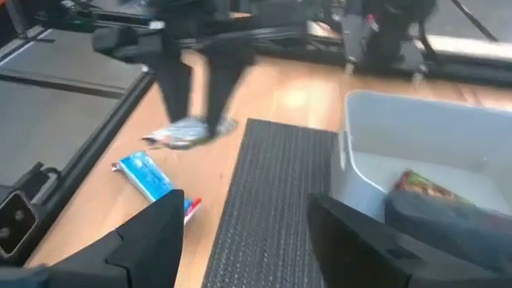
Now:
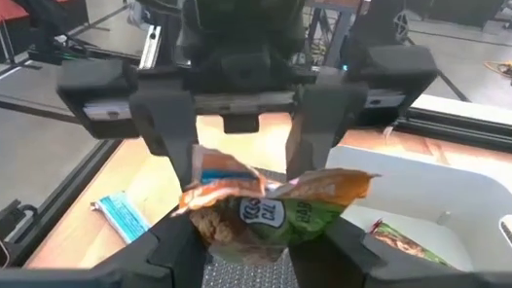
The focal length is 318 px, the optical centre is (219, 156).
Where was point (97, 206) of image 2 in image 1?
[119, 167]
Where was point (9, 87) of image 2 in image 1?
[25, 62]
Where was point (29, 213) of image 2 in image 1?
[53, 175]
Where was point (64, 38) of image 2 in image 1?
[71, 3]
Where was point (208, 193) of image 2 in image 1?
moved
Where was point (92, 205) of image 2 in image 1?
[114, 166]
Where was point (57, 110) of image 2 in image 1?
[74, 82]
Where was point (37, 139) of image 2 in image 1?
[57, 112]
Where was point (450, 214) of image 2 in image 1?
[485, 161]
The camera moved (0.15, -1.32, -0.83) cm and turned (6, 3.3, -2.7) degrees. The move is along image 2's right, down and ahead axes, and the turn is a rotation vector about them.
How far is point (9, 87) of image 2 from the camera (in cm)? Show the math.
In image 1: (25, 62)
Lens distortion: small
Corrected for the turn = (25, 62) rotated by (-6, -3.3, 2.7) degrees = (9, 85)
Disparity in y = 85 − 87 = -2 px, too small to triangulate
Depth ≈ 222.7 cm
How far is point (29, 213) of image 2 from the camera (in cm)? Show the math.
In image 1: (53, 175)
Lens distortion: small
Corrected for the turn = (53, 175) rotated by (-6, -3.3, 2.7) degrees = (25, 201)
Disparity in y = 201 − 213 = -12 px
Pixels from centre = 201 − 156 = 45 px
Depth = (focal length × move down − pixels from centre × move ahead) / disparity = (318 × (-1.32) − 45 × (-0.83)) / (-12) = (-419.76 − (-37.35)) / (-12) = -382.41 / (-12) = 31.9 cm
